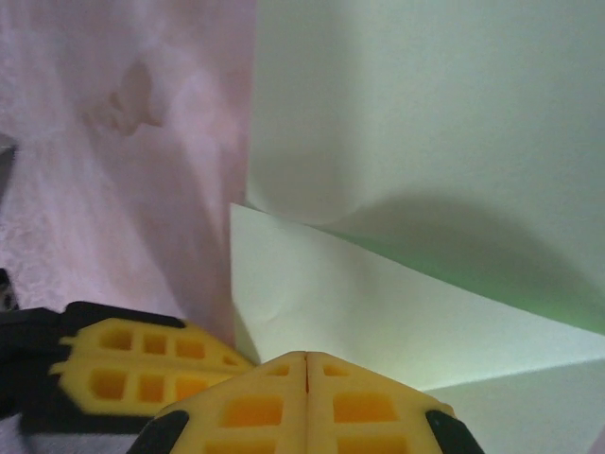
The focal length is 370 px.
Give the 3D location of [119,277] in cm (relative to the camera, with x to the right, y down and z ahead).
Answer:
(-10.1, 2.6, 20.4)

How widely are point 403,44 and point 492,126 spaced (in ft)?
0.083

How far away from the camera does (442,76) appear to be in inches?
2.87

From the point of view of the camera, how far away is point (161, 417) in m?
0.062

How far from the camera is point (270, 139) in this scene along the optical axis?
10.7 centimetres

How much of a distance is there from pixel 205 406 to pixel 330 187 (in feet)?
0.190

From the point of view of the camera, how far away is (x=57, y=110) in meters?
0.215

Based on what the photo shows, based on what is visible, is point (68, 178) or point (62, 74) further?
point (68, 178)

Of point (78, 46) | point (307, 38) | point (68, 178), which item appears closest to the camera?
point (307, 38)

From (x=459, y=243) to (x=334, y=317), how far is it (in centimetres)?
4.3

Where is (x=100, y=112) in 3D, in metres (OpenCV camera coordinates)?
(-0.097, -0.057, 0.177)

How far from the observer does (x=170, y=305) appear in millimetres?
170

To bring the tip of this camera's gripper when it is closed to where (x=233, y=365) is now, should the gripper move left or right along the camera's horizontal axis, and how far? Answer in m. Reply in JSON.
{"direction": "left", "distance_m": 0.025}

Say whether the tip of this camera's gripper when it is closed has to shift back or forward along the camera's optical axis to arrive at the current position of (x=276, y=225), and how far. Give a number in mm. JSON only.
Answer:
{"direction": "forward", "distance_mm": 19}

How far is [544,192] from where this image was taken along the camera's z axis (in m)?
0.066

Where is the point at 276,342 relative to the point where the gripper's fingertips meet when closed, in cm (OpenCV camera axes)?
(-0.9, 0.2, 3.1)

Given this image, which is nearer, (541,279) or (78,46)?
(541,279)

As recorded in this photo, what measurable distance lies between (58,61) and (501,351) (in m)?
0.242

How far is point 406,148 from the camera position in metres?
0.081

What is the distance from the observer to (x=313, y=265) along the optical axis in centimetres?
10.6

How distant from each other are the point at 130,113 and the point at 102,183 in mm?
53

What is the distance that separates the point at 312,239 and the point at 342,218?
0.042 feet

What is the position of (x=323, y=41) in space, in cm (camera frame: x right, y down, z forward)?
(0.5, -4.6, 8.9)

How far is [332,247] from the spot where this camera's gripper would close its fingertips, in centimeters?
3.3

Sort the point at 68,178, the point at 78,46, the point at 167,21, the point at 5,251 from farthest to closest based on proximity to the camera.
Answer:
the point at 5,251, the point at 68,178, the point at 78,46, the point at 167,21

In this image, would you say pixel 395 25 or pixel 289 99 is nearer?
pixel 395 25

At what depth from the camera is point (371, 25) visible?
0.080 metres
